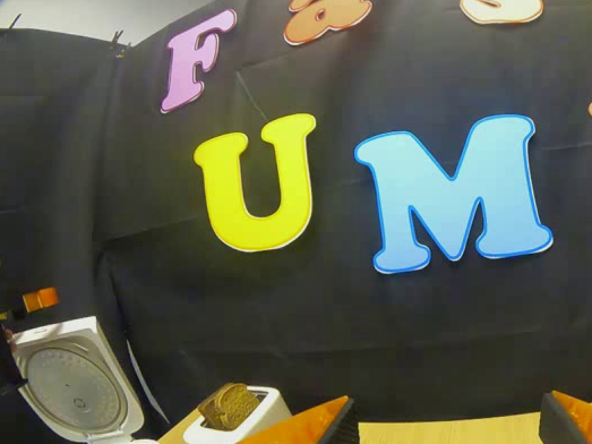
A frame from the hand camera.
**Give the depth of the surface at [233, 359] relative to the camera.**
Approx. 83.2 cm

**How far is the surface at [520, 6] from me, looking through this camera?**
Approx. 55.7 cm

**Need to know the nearer one: the surface at [472, 141] or the surface at [322, 353].**
The surface at [472, 141]

**Taking depth into account, what's the distance between the surface at [205, 30] and the surface at [520, 6]?**
Approx. 82.6 cm

**Is the camera closer to the surface at [380, 124] than to the surface at [225, 297]? Write 1 for yes and 0 for no.**
1

**How far is the surface at [322, 353] from the surface at [225, 297]?**
Approx. 26.5 cm

**Does the surface at [205, 30] fall at a range of less than 200 cm from the camera? Write 1 for yes and 0 for no.**
1

**Estimate the real-world distance between the surface at [233, 359] and the surface at [472, 141].**
Approx. 76.5 cm

